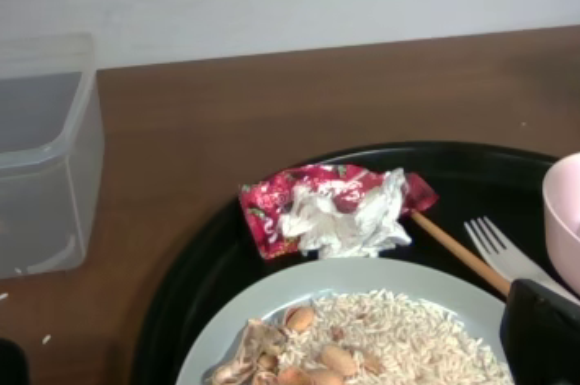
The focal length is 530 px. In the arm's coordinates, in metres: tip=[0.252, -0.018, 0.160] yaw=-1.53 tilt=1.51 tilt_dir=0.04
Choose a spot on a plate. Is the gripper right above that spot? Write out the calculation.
Plate: pixel (334, 276)
Spot straight below the gripper: below the image
Offset right in the image ≈ 0.042 m
Offset up in the image ≈ 0.155 m
Image right, in the arm's axes = (cos(yaw), sin(yaw)) = (cos(-1.53), sin(-1.53)) = (0.041, -0.999)
Image up, in the arm's axes = (-sin(yaw), cos(yaw)) = (0.999, 0.041)
Move = offset right × image right + offset up × image up = 0.042 × (0.041, -0.999) + 0.155 × (0.999, 0.041) = (0.157, -0.036) m
New position = tip + move = (0.252, -0.018) + (0.157, -0.036) = (0.409, -0.054) m
Length of the move = √(0.157² + (-0.036)²) = 0.161 m
Lined up (within 0.02 m)? 0.161 ≥ 0.02, so no
